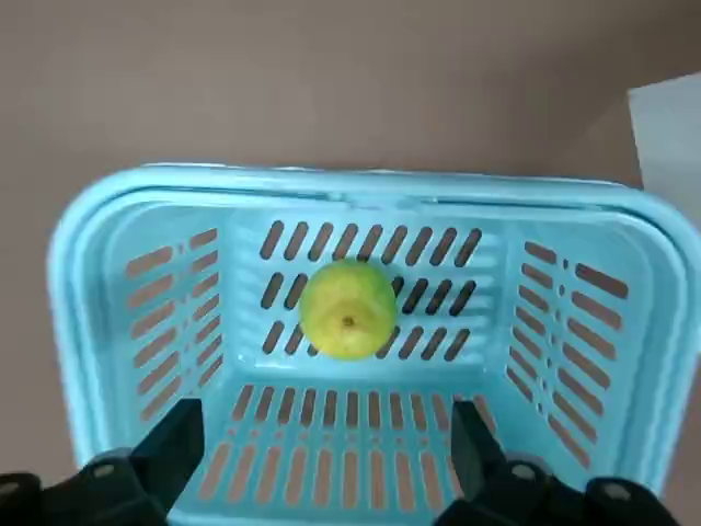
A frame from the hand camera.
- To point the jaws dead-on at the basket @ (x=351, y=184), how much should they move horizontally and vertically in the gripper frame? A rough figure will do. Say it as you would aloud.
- right by seven millimetres; up by eighty-three millimetres
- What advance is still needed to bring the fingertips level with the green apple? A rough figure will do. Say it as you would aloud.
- one hundred seventy-two millimetres
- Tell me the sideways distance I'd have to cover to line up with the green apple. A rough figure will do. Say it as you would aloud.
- right by two millimetres
